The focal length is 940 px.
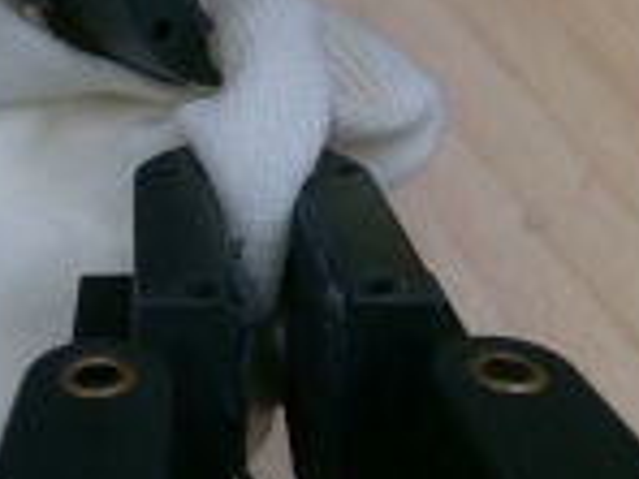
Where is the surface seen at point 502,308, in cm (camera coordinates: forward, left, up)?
(15.1, -2.7, -1.0)

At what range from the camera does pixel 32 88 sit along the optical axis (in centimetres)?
11.7

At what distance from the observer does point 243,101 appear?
9.0 cm

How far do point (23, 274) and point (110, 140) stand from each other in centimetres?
1.9

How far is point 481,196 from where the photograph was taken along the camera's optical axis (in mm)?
157

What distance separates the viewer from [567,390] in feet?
0.233

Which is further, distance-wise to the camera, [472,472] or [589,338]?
[589,338]

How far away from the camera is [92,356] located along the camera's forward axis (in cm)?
6.8

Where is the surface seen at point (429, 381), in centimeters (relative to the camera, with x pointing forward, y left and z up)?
(7.2, -0.8, -1.0)

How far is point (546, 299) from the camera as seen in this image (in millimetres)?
154

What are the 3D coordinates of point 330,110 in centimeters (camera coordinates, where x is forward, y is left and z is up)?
(9.5, -0.1, 1.3)

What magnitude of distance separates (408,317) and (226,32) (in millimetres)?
38

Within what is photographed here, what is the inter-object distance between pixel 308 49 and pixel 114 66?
0.087 ft

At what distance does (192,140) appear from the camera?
94mm

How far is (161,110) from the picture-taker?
0.357 feet

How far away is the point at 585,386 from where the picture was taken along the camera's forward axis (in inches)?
2.84

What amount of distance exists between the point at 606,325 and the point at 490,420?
0.309 ft

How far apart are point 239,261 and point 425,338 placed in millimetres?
21
